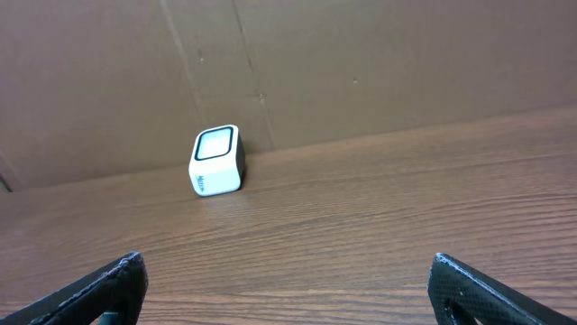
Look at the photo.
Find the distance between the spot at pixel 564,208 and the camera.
Its depth is about 326mm.
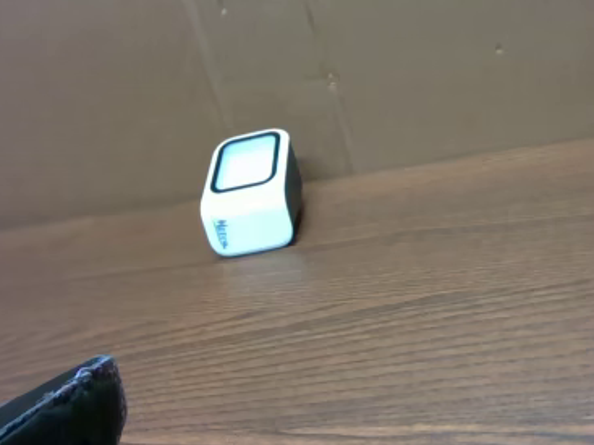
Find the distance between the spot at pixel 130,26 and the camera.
Its depth is about 657mm.
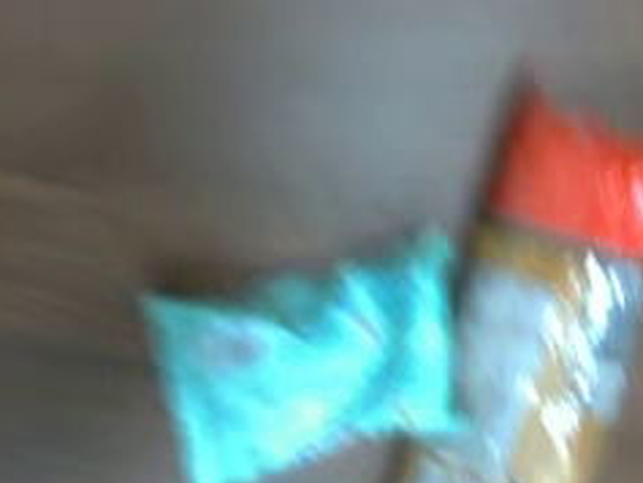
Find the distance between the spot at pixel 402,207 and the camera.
Its depth is about 376mm.
